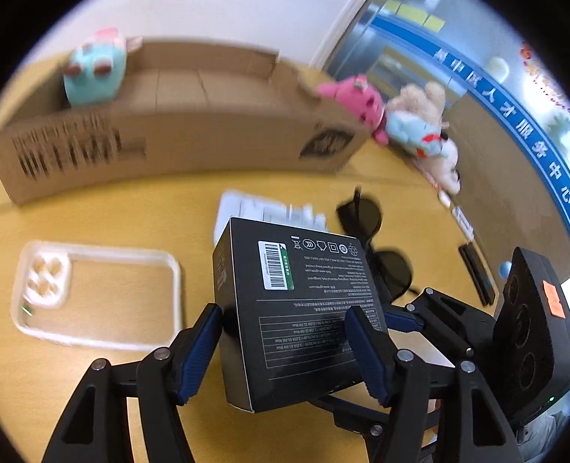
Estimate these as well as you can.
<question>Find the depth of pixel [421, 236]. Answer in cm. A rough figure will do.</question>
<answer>37</answer>
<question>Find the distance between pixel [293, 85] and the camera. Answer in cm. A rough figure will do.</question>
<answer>40</answer>
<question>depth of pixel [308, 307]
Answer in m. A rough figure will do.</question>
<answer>0.11</answer>
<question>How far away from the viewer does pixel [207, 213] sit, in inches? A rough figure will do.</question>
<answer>8</answer>
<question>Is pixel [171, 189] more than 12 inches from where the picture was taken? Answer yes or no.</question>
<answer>no</answer>
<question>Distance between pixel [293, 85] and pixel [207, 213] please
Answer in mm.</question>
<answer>352</answer>
